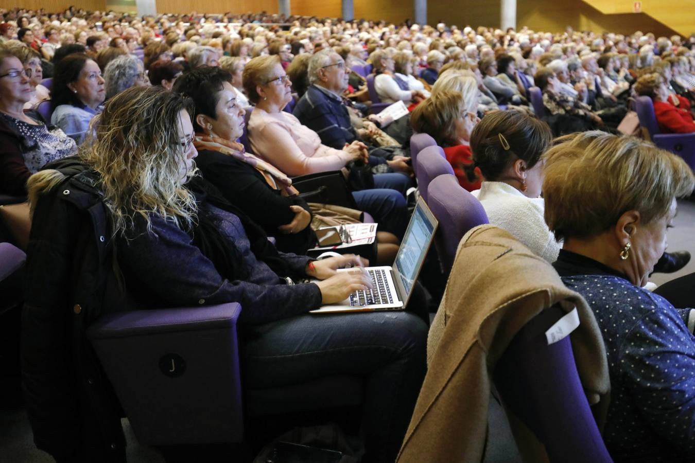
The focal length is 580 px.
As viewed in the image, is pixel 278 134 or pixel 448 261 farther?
pixel 278 134

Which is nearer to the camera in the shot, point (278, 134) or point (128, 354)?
point (128, 354)

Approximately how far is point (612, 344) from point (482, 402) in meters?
0.32

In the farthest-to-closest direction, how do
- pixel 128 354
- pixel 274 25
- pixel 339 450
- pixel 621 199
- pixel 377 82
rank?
pixel 274 25 > pixel 377 82 > pixel 339 450 > pixel 128 354 > pixel 621 199

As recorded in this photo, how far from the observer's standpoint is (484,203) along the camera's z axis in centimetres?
188

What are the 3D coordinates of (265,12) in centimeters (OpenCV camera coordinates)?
(-347, -935, 2491)

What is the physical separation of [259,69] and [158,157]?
5.25 feet

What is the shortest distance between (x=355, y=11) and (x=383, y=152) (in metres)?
22.5

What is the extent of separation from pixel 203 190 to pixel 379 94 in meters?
4.04

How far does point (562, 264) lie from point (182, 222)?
95cm

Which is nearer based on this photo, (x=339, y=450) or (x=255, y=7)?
(x=339, y=450)

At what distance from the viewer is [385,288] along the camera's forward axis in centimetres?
177

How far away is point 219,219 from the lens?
1.74 m

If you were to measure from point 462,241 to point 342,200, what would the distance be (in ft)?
5.73

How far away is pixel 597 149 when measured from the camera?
3.76ft

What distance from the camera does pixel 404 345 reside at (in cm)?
151

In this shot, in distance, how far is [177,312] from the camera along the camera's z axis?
1393 millimetres

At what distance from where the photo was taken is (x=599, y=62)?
8375 mm

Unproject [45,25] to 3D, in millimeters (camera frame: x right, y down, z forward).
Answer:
(-6638, -4514, 12836)

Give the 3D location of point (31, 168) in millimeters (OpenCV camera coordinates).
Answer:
(-1388, -274, 2566)

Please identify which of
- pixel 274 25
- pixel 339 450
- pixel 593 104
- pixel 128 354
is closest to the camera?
pixel 128 354

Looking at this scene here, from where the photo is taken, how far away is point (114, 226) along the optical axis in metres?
1.38

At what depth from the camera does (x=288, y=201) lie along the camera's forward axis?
7.64 feet
